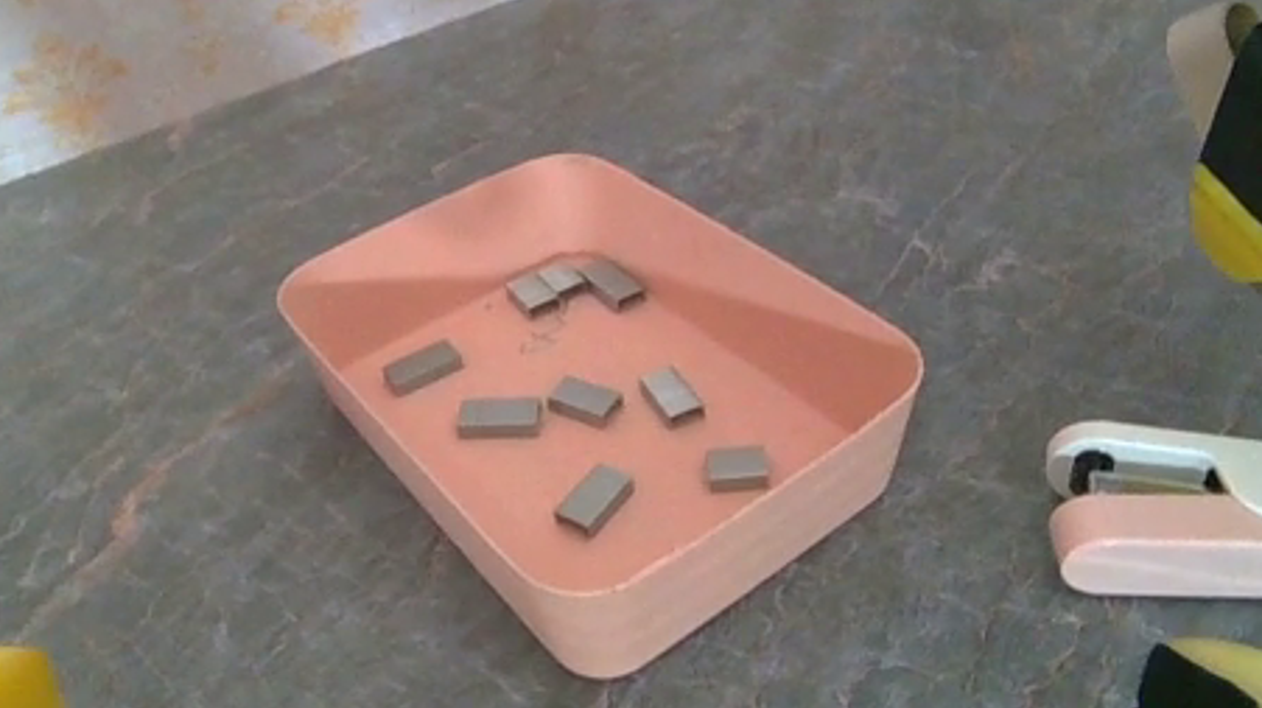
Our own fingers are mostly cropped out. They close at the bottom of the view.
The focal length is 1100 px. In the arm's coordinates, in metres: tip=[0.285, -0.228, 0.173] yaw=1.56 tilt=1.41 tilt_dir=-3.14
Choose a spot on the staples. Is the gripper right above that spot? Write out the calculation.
Staples: at (586, 401)
Going straight down, the gripper lands: below the picture
Gap right in the picture ~ -0.014 m
Gap up in the picture ~ 0.217 m
Picture right, in the arm's axes = (cos(yaw), sin(yaw)) = (cos(1.56), sin(1.56)) = (0.011, 1.000)
Picture up, in the arm's axes = (-sin(yaw), cos(yaw)) = (-1.000, 0.011)
Move = gap right * picture right + gap up * picture up = -0.014 * (0.011, 1.000) + 0.217 * (-1.000, 0.011) = (-0.217, -0.012) m
Target = tip + move = (0.285, -0.228) + (-0.217, -0.012) = (0.068, -0.240) m
Distance to move = sqrt((-0.217)**2 + (-0.012)**2) = 0.217 m
Lined up (within 0.02 m)? 0.217 >= 0.02, so no
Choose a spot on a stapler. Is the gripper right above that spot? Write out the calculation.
Stapler: at (1193, 510)
Going straight down, the gripper lands: below the picture
Gap right in the picture ~ 0.140 m
Gap up in the picture ~ 0.139 m
Picture right, in the arm's axes = (cos(yaw), sin(yaw)) = (cos(1.56), sin(1.56)) = (0.011, 1.000)
Picture up, in the arm's axes = (-sin(yaw), cos(yaw)) = (-1.000, 0.011)
Move = gap right * picture right + gap up * picture up = 0.140 * (0.011, 1.000) + 0.139 * (-1.000, 0.011) = (-0.137, 0.142) m
Target = tip + move = (0.285, -0.228) + (-0.137, 0.142) = (0.148, -0.086) m
Distance to move = sqrt((-0.137)**2 + 0.142**2) = 0.197 m
Lined up (within 0.02 m)? 0.197 >= 0.02, so no
